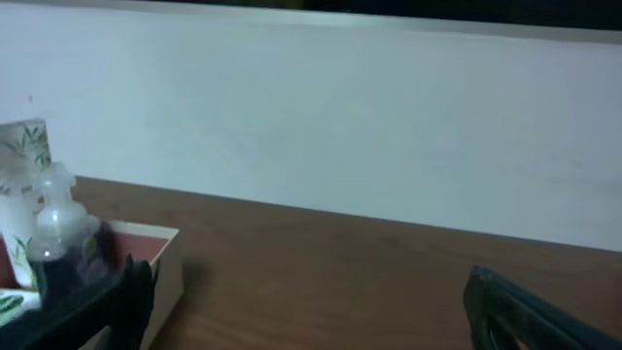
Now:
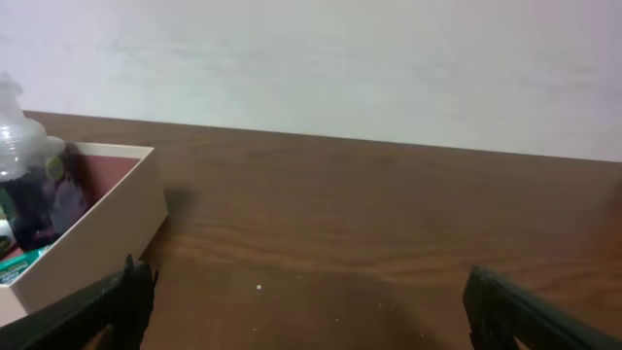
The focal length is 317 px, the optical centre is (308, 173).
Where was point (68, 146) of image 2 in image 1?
[103, 224]
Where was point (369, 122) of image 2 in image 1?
[377, 203]
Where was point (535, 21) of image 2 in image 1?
[528, 122]
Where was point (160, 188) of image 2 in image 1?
[180, 266]
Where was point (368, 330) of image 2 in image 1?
out of view
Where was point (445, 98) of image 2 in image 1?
[449, 184]
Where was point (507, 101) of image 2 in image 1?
[508, 190]
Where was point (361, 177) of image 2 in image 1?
[368, 259]
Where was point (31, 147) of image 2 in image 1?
[73, 229]
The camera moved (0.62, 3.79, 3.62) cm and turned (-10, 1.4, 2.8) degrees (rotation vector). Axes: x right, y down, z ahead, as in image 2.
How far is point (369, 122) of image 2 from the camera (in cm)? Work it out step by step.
Match in image 1: (377, 203)
Lens distortion: small
Without the rotation = (377, 203) rotated by (10, -1.4, -2.8) degrees = (369, 144)
Parallax in y = 144 − 122 = 22 px
Pixels from centre = 144 − 173 = -29 px
Depth = (focal length × move down − pixels from centre × move ahead) / parallax = (317 × 3.79 − (-29) × 3.62) / 22 = (1201.43 − (-104.98)) / 22 = 1306.41 / 22 = 59.4 cm
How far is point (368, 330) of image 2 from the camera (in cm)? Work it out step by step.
Match in image 1: out of view, so can't triangulate
Estimated depth ≈ 26.8 cm
